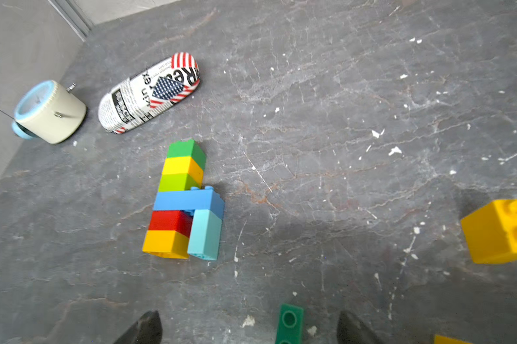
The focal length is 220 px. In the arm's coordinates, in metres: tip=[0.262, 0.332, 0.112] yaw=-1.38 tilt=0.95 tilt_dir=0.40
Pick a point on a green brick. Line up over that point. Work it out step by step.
Green brick: pixel (287, 333)
Going straight down, the gripper lands at: (278, 318)
Offset right in the image: about 0.005 m
Offset up in the image: about -0.008 m
Image right, in the arm's axes = (cos(yaw), sin(yaw)) = (cos(-1.38), sin(-1.38)) = (0.190, -0.982)
Image up, in the arm's axes = (-sin(yaw), cos(yaw)) = (0.982, 0.190)
Move = offset right * image right + offset up * image up = 0.005 * (0.190, -0.982) + (-0.008) * (0.982, 0.190) = (-0.007, -0.006) m
Target = tip + move = (0.262, 0.332) + (-0.007, -0.006) = (0.255, 0.326) m
Distance to move = sqrt((-0.007)^2 + (-0.006)^2) = 0.009 m
Lined up already (within 0.02 m)? 0.009 < 0.02, so yes
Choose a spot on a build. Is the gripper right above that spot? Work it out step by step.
Build: pixel (184, 203)
Going straight down, the gripper lands at: (278, 318)
Offset right in the image: about -0.087 m
Offset up in the image: about 0.091 m
Image right, in the arm's axes = (cos(yaw), sin(yaw)) = (cos(-1.38), sin(-1.38)) = (0.190, -0.982)
Image up, in the arm's axes = (-sin(yaw), cos(yaw)) = (0.982, 0.190)
Move = offset right * image right + offset up * image up = -0.087 * (0.190, -0.982) + 0.091 * (0.982, 0.190) = (0.073, 0.103) m
Target = tip + move = (0.262, 0.332) + (0.073, 0.103) = (0.335, 0.435) m
Distance to move = sqrt(0.073^2 + 0.103^2) = 0.126 m
Lined up (within 0.02 m)? 0.126 >= 0.02, so no
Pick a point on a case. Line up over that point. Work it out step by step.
Case: pixel (149, 93)
Going straight down, the gripper lands at: (278, 318)
Offset right in the image: about -0.162 m
Offset up in the image: about 0.248 m
Image right, in the arm's axes = (cos(yaw), sin(yaw)) = (cos(-1.38), sin(-1.38)) = (0.190, -0.982)
Image up, in the arm's axes = (-sin(yaw), cos(yaw)) = (0.982, 0.190)
Move = offset right * image right + offset up * image up = -0.162 * (0.190, -0.982) + 0.248 * (0.982, 0.190) = (0.213, 0.206) m
Target = tip + move = (0.262, 0.332) + (0.213, 0.206) = (0.475, 0.538) m
Distance to move = sqrt(0.213^2 + 0.206^2) = 0.296 m
Lined up already (within 0.02 m)? 0.296 >= 0.02, so no
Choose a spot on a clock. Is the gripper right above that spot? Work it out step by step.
Clock: pixel (49, 111)
Going straight down, the gripper lands at: (278, 318)
Offset right in the image: about -0.326 m
Offset up in the image: about 0.249 m
Image right, in the arm's axes = (cos(yaw), sin(yaw)) = (cos(-1.38), sin(-1.38)) = (0.190, -0.982)
Image up, in the arm's axes = (-sin(yaw), cos(yaw)) = (0.982, 0.190)
Move = offset right * image right + offset up * image up = -0.326 * (0.190, -0.982) + 0.249 * (0.982, 0.190) = (0.183, 0.367) m
Target = tip + move = (0.262, 0.332) + (0.183, 0.367) = (0.445, 0.699) m
Distance to move = sqrt(0.183^2 + 0.367^2) = 0.410 m
Lined up (within 0.02 m)? 0.410 >= 0.02, so no
